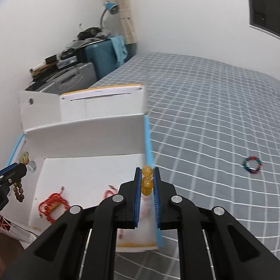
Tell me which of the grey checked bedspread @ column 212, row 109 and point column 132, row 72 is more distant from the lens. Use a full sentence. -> Of the grey checked bedspread @ column 212, row 109 and point column 132, row 72, the one with the larger depth is point column 132, row 72.
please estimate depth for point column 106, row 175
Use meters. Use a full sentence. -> In this image, the depth of point column 106, row 175 is roughly 0.31 m.
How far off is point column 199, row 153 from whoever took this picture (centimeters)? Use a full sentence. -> Point column 199, row 153 has a depth from the camera of 32 cm.
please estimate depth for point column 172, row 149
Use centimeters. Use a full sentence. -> The range from the camera to point column 172, row 149 is 34 cm.
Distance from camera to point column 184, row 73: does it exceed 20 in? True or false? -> True.
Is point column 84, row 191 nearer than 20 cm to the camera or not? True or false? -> False.
